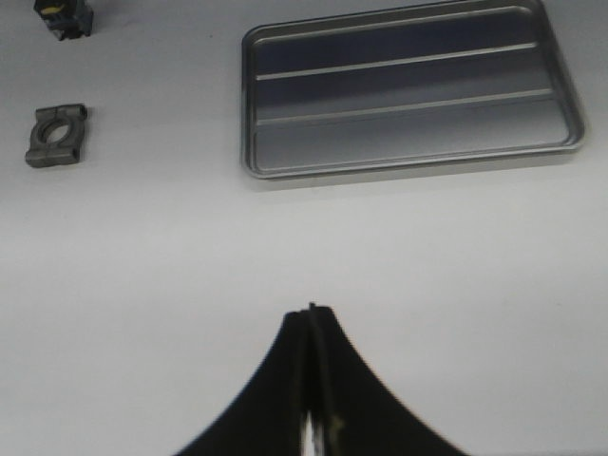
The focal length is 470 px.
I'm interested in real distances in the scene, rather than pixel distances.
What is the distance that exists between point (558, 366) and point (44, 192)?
1.201 ft

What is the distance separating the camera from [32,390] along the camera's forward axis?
295mm

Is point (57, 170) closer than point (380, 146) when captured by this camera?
No

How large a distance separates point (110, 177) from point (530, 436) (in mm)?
322

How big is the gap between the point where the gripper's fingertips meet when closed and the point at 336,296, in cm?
18.1

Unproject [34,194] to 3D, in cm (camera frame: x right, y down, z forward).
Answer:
(-20.3, -1.7, 35.9)

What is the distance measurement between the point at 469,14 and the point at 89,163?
322 millimetres

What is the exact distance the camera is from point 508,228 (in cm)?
30.0

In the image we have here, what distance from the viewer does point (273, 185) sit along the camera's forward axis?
0.337 m

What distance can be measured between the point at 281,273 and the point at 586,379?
18.4 centimetres

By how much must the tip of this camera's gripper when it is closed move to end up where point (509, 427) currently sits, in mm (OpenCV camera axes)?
(109, 81, 137)

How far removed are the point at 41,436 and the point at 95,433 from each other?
0.113ft

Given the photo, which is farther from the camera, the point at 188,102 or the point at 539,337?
the point at 188,102

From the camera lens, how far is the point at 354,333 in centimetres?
28.4

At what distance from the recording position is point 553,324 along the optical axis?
0.894 feet

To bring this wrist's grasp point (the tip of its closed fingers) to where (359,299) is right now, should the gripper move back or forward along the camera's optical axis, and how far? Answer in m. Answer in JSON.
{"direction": "forward", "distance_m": 0.177}

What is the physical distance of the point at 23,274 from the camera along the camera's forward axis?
13.04 inches

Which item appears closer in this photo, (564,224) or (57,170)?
(564,224)

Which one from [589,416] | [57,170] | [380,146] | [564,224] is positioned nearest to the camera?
[589,416]

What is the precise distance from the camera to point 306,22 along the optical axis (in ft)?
1.270

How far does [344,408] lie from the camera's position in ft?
0.239

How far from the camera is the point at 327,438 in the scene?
0.068 m

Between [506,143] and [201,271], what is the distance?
0.743ft

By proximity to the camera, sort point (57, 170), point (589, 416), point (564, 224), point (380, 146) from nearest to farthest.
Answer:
point (589, 416), point (564, 224), point (380, 146), point (57, 170)

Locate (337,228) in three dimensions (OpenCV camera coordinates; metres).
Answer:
(0.025, 0.008, 0.316)

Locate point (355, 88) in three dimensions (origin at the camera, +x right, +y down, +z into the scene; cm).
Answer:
(4.2, -9.9, 36.0)

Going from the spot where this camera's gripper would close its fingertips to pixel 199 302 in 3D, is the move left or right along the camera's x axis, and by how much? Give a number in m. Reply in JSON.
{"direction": "left", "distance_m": 0.069}
